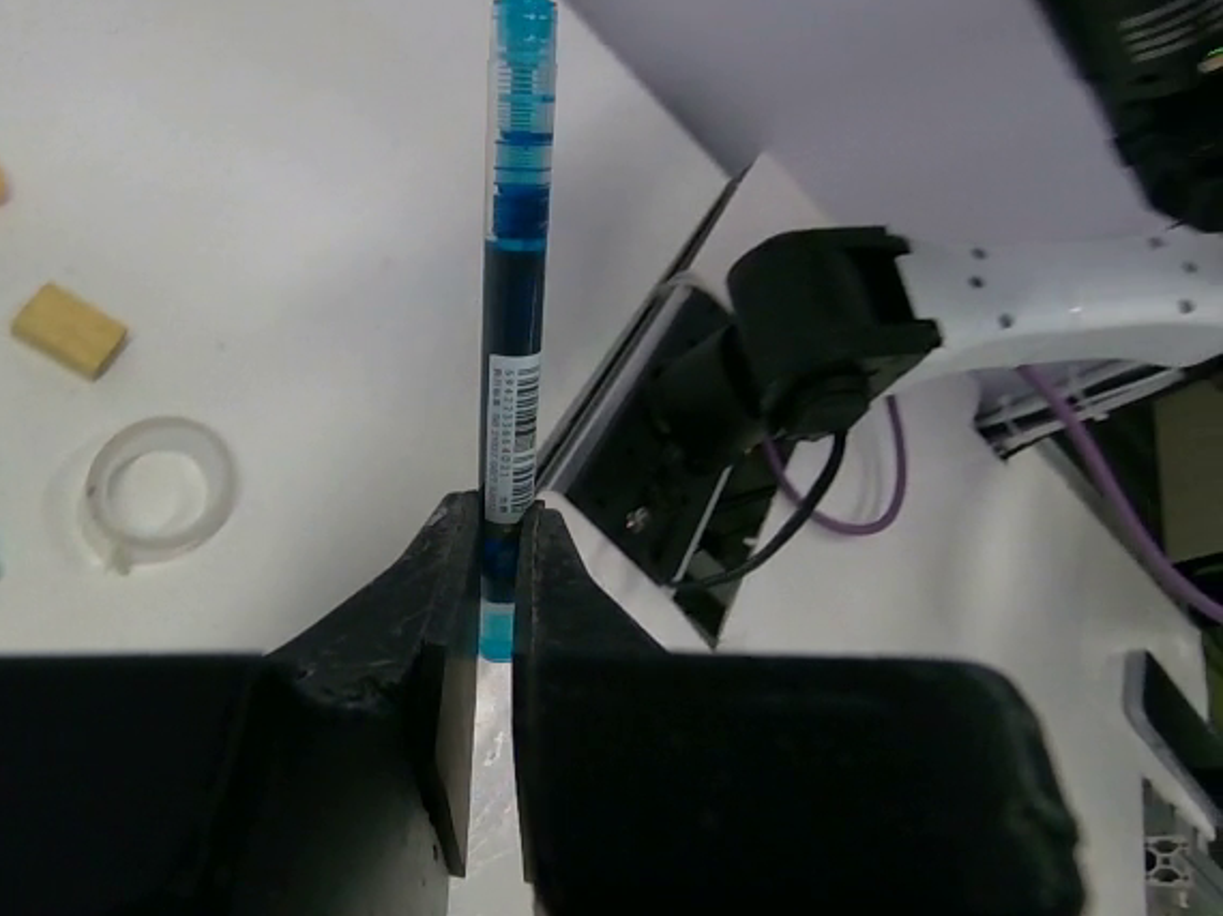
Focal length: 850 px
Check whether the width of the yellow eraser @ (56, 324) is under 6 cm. Yes.
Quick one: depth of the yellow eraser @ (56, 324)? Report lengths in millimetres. 303 mm.
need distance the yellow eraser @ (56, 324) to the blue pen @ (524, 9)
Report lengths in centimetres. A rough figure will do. 26 cm.
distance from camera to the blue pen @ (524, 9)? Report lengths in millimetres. 110 mm.
